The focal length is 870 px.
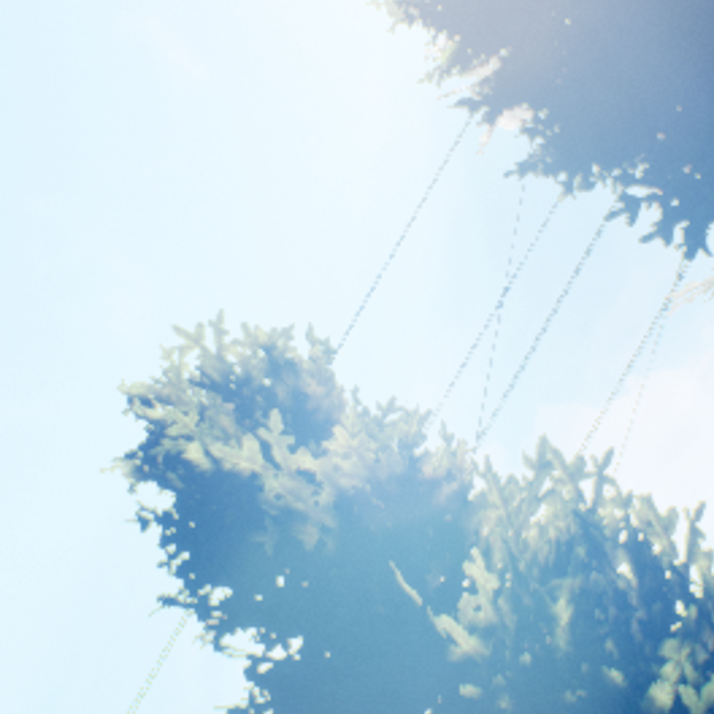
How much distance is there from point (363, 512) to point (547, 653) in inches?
75.8

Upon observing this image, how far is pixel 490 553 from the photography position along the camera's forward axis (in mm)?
7540

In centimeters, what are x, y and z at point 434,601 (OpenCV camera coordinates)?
(64, 191, 698)

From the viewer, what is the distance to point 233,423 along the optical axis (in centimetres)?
883

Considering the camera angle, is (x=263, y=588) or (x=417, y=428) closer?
(x=417, y=428)

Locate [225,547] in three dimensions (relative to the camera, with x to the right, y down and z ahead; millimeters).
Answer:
(-1181, 1735, 8282)

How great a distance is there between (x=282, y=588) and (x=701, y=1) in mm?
6522

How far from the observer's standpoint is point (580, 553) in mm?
6113

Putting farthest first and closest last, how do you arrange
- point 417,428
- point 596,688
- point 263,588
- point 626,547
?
1. point 263,588
2. point 417,428
3. point 626,547
4. point 596,688

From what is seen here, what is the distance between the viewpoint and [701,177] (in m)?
7.05

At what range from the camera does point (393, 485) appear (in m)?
7.36

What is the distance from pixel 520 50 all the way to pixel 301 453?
4.05 meters

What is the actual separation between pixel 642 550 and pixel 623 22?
15.1 ft

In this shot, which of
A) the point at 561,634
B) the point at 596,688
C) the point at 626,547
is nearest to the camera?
the point at 596,688

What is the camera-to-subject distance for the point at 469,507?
798 centimetres

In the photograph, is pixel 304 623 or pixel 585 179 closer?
pixel 304 623

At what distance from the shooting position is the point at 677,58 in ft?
19.3

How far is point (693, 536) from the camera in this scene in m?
6.67

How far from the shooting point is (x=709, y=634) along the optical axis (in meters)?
6.25

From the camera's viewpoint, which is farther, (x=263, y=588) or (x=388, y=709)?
(x=263, y=588)

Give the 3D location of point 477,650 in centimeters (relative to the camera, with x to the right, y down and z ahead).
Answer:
(86, 200, 610)

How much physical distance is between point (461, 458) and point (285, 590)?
2234 millimetres

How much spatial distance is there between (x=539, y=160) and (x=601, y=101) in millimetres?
1166
